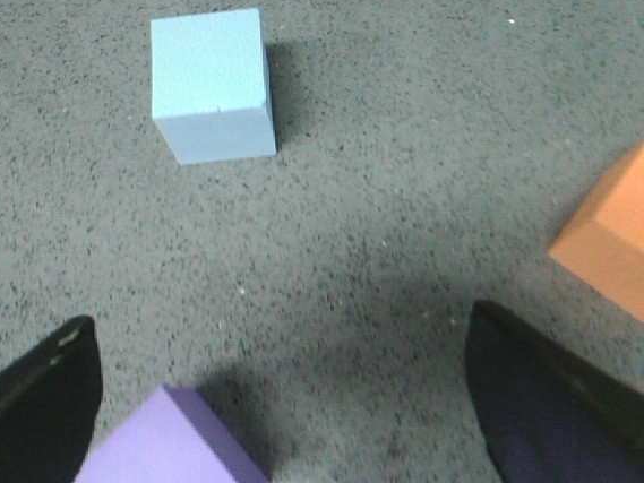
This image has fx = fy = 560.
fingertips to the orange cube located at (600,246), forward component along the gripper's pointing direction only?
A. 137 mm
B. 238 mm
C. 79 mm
A
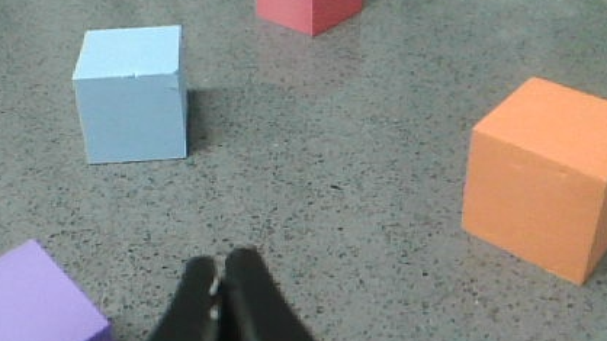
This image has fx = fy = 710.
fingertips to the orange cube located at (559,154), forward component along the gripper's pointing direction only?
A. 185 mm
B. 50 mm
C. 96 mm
A
